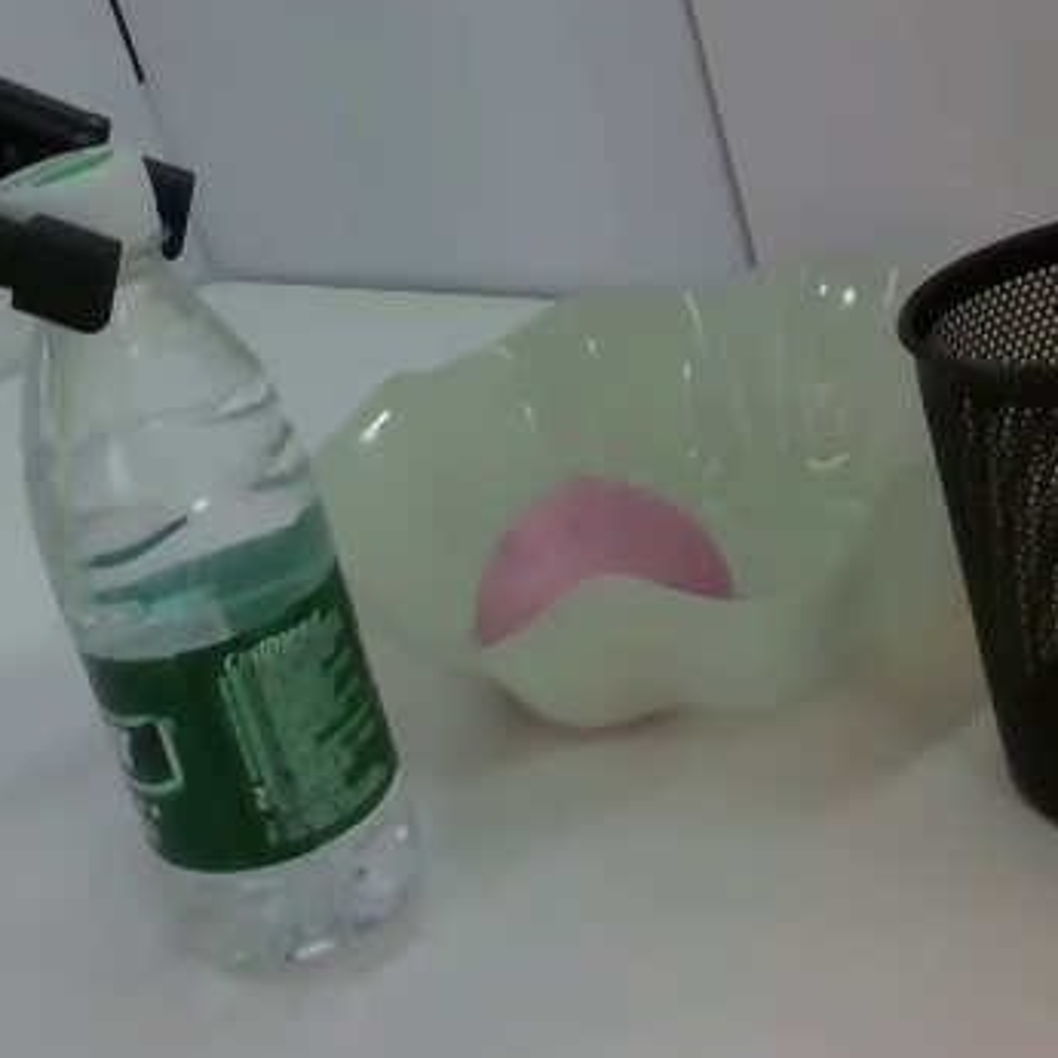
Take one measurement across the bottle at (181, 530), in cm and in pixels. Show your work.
True size ≈ 17.9 cm
Edges: (70, 158), (310, 957)
Size in the image = √((310 − 70)² + (957 − 158)²) = 834 px
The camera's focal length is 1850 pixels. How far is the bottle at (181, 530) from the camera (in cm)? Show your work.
Depth = focal length × true size / size in the image = 1850 × 17.9 / 834 = 39.7 cm
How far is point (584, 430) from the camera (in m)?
0.578
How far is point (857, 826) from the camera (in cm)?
39.7
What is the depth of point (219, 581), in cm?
38.0
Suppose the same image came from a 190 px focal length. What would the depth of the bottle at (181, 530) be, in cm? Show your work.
Depth = focal length × true size / size in the image = 190 × 17.9 / 834 = 4.1 cm
